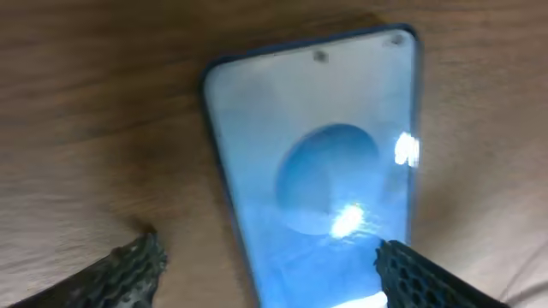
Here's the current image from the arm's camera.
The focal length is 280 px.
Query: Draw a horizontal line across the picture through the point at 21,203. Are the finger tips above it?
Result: no
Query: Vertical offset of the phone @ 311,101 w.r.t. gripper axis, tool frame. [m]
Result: up: 0.047 m
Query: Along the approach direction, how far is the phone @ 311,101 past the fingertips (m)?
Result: 0.020 m
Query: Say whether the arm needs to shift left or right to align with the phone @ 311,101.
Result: right
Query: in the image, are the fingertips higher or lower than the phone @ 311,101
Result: lower
